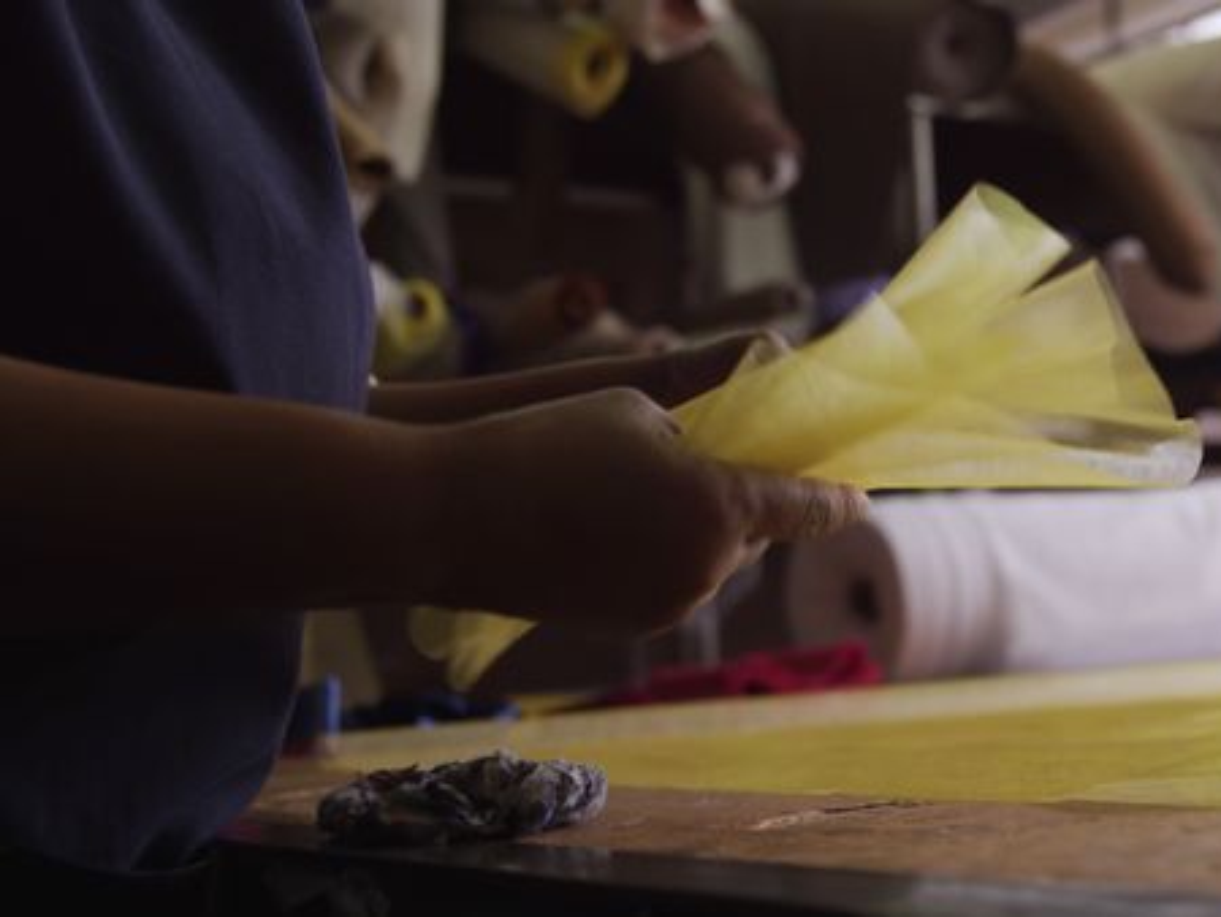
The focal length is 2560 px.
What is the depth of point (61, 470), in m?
0.956
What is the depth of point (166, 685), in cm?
115.3
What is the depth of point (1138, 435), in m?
1.115
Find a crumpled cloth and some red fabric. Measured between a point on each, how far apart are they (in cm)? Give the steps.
Crumpled cloth: at (462, 801), depth ≈ 114.2 cm
Red fabric: at (758, 676), depth ≈ 232.7 cm
Gap across the image ≈ 9.3 cm
Depth gap = 232.7 - 114.2 = 118.5 cm
Distance = √(gap across the image² + depth gap²) = √(9.3² + 118.5²) = 118.9 cm
